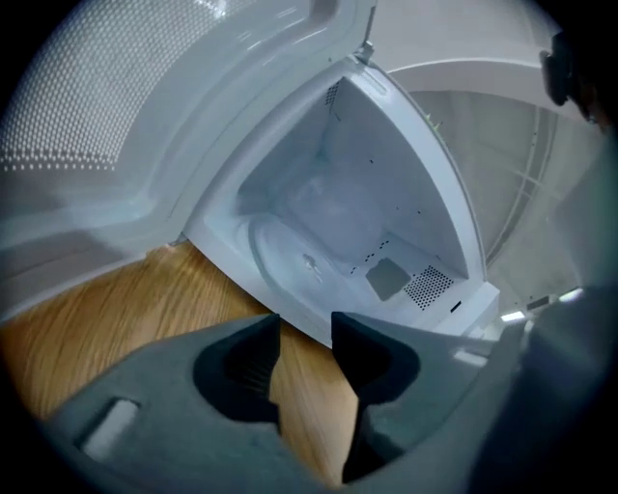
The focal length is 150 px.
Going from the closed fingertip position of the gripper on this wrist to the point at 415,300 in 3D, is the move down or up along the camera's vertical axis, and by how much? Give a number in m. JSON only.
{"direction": "down", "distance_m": 0.036}

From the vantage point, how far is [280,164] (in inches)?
9.15

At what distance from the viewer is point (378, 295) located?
0.854 feet

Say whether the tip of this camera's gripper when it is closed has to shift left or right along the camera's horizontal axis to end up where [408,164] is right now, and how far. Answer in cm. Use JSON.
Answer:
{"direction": "right", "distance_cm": 9.2}

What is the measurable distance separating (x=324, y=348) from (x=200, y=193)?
230 millimetres

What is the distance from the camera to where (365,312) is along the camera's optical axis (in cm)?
24.7

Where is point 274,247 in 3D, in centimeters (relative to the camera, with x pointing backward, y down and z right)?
(-19.7, 0.5, -4.6)

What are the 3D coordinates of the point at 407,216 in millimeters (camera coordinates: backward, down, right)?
(-237, -51, 184)

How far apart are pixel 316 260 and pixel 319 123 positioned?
0.769 ft

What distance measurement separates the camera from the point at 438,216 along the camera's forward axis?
0.14 metres

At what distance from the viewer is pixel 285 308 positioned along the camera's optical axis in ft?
0.46

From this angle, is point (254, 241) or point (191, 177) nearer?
point (191, 177)

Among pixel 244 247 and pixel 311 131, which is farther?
pixel 311 131

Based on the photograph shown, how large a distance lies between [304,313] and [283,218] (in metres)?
0.26

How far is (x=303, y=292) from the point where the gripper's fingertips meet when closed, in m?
0.06

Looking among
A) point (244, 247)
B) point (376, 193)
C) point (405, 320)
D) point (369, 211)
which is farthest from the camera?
point (369, 211)

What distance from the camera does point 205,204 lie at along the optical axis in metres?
0.10

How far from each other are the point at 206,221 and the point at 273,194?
23.2 cm

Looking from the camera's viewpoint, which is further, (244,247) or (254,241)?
(254,241)

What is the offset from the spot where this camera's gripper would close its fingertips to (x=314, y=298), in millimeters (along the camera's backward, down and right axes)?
(-64, 14, -1)

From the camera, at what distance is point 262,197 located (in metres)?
0.27

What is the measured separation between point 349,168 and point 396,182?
4.91 inches

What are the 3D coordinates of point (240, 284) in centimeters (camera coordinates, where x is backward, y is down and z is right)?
(-13.0, 3.9, -6.5)

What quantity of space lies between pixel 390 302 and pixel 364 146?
0.826 feet

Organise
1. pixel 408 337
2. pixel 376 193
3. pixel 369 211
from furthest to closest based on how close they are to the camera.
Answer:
pixel 369 211 → pixel 376 193 → pixel 408 337

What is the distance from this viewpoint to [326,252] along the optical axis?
40.8cm

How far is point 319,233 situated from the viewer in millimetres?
400
